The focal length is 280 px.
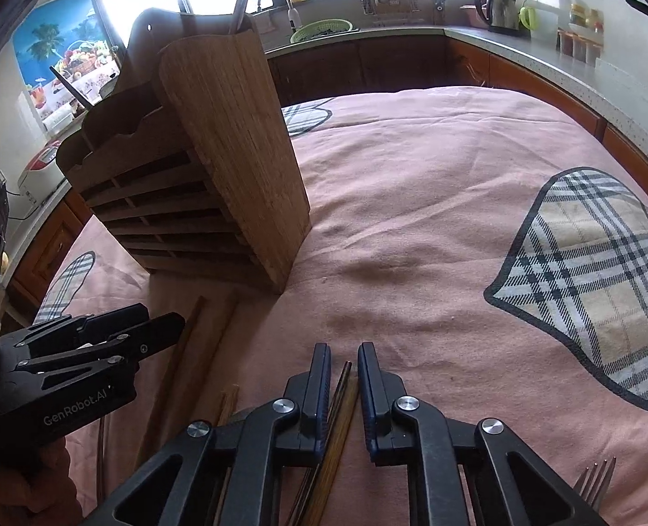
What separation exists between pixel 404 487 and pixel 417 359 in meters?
0.054

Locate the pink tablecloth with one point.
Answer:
[426,186]

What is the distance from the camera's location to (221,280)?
0.163 m

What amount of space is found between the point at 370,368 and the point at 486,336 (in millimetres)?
55

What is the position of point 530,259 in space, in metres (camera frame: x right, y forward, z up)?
(0.109, 0.119, 0.004)

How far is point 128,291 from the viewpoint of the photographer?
19.0 cm

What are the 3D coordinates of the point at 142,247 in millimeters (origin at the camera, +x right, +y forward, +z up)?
(-125, 162, 12)

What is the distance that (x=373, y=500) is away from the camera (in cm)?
7.5

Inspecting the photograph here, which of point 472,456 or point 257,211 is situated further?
point 257,211

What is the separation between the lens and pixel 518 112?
0.733 ft

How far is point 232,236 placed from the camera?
0.122 m

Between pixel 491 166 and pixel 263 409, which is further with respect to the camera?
pixel 491 166

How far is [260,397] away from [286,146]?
12.5cm

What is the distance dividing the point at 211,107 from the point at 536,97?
1.831ft

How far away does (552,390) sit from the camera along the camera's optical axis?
3.06 inches

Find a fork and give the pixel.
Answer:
(596, 480)

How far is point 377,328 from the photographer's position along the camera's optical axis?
0.121m

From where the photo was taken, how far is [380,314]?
12.5 centimetres

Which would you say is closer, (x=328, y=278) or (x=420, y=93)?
(x=328, y=278)
